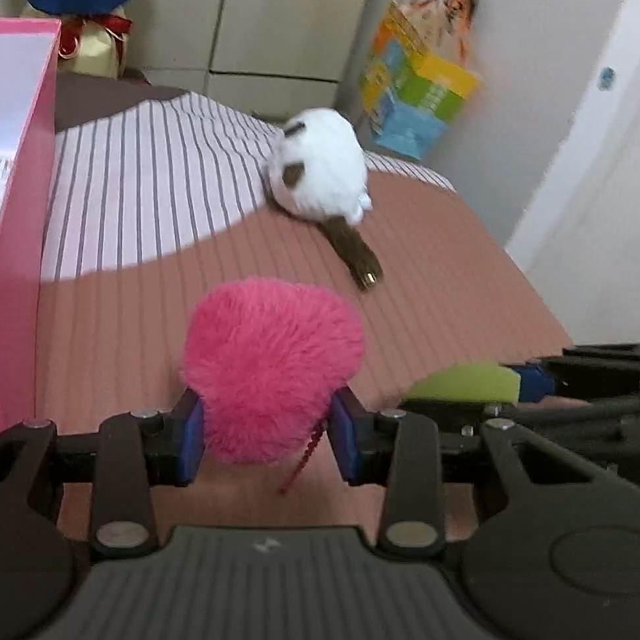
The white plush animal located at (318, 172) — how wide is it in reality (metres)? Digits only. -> 0.072
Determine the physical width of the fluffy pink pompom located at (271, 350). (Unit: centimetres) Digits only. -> 5.1
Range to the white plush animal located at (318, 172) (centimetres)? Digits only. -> 33.3
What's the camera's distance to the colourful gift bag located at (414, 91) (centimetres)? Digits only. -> 74.8
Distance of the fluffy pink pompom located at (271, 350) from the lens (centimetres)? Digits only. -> 13.6
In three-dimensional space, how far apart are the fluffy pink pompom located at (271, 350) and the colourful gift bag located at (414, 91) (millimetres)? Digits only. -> 736
